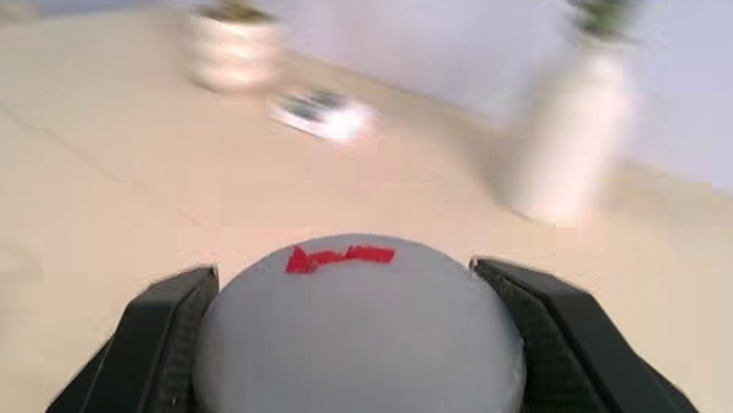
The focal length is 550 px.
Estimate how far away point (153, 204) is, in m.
0.408
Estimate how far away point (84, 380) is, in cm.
6.8
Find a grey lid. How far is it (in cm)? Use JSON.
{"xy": [361, 369], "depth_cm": 7.2}
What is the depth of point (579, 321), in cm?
7.1
